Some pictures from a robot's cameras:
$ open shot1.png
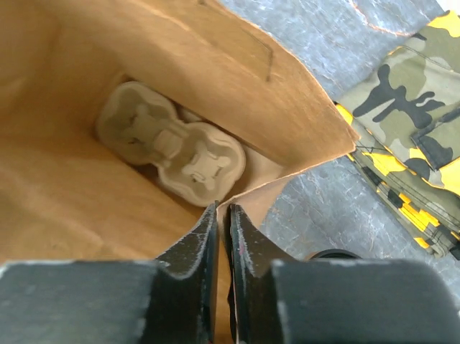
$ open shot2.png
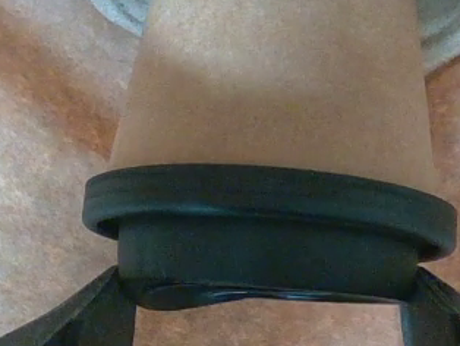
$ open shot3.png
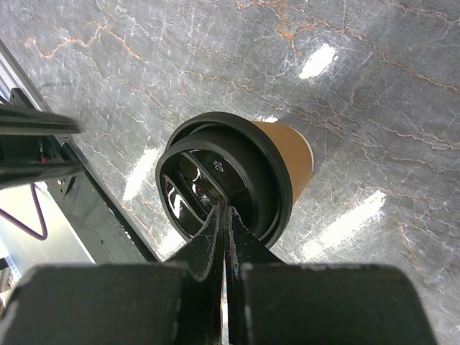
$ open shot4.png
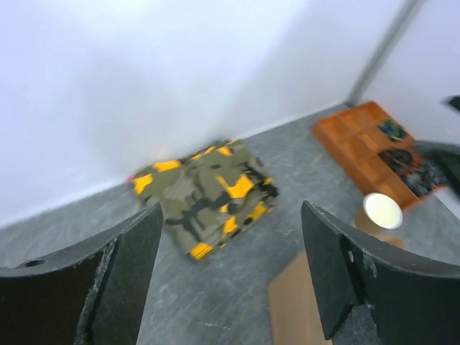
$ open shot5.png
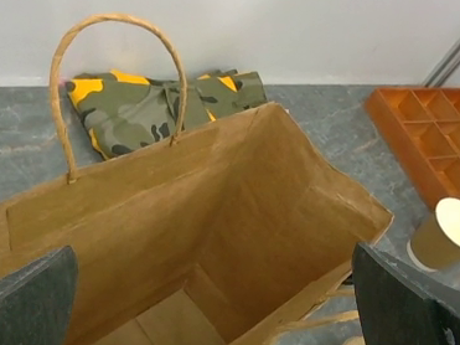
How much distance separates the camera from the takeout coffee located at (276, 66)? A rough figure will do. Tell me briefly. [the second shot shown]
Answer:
Close to 125 mm.
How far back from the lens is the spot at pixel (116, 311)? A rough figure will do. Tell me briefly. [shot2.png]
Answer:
Approximately 129 mm.
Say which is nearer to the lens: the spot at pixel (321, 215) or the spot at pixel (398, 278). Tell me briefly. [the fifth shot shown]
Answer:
Going with the spot at pixel (398, 278).
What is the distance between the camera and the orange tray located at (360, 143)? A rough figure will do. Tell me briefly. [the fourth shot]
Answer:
I'd say 845 mm.
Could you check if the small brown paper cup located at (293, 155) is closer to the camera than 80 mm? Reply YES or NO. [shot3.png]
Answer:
NO
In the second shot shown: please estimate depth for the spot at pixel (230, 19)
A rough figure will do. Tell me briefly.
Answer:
Approximately 134 mm.
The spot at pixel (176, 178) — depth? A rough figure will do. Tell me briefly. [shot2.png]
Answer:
Looks like 116 mm.
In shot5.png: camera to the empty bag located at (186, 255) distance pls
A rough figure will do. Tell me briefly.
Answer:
Somewhere near 504 mm.
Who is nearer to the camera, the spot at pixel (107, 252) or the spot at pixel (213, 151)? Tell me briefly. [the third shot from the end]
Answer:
The spot at pixel (213, 151), it seems.
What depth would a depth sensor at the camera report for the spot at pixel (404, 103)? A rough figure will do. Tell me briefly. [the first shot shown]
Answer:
The camera is 391 mm from the spot at pixel (404, 103).
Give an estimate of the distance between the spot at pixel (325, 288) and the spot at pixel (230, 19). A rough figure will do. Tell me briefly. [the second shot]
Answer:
Estimated: 65 mm.
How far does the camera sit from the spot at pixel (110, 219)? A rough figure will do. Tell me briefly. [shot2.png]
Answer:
126 mm or so.
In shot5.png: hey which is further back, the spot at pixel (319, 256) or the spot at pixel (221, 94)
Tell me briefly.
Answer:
Looks like the spot at pixel (221, 94).
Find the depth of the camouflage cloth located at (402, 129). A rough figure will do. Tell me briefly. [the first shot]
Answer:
I'd estimate 382 mm.
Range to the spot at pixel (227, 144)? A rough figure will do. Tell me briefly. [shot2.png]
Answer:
The camera is 120 mm from the spot at pixel (227, 144).
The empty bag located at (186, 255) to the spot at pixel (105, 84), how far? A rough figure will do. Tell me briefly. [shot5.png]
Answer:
Somewhere around 327 mm.
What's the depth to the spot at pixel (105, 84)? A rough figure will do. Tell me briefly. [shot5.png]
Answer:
The depth is 708 mm.
